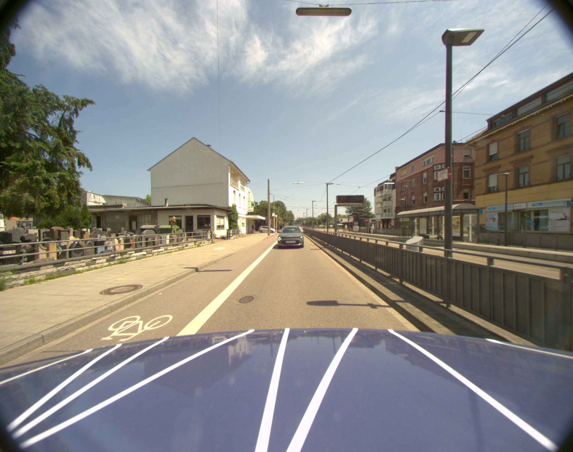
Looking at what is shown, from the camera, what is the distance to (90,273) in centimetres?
650

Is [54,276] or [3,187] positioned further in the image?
[3,187]

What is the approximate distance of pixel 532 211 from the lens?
1998 cm

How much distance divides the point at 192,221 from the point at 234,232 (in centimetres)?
850

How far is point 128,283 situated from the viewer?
5.82 meters

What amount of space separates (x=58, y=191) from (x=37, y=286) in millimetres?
4357

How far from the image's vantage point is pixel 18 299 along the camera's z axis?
441cm

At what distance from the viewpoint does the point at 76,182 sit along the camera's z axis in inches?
312

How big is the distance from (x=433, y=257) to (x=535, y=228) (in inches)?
1170

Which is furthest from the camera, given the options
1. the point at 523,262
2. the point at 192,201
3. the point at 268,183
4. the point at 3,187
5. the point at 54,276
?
the point at 268,183

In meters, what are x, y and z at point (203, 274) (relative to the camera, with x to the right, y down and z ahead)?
(-3.03, 1.68, 7.28)

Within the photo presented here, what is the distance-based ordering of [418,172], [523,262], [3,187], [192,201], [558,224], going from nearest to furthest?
[3,187] < [523,262] < [558,224] < [192,201] < [418,172]

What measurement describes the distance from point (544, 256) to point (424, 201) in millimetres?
30518

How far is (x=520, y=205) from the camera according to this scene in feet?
68.2

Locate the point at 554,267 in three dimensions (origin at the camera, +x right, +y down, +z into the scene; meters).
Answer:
(10.85, 1.60, 8.17)

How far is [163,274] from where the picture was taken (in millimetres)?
6831

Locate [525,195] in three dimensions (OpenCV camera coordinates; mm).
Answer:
(24056, -3260, 20321)

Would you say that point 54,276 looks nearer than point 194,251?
Yes

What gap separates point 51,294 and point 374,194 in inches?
2443

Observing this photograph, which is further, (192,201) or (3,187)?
(192,201)

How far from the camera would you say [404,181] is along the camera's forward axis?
4274 cm

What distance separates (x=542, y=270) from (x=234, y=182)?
29026 mm

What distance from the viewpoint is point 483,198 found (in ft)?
81.5
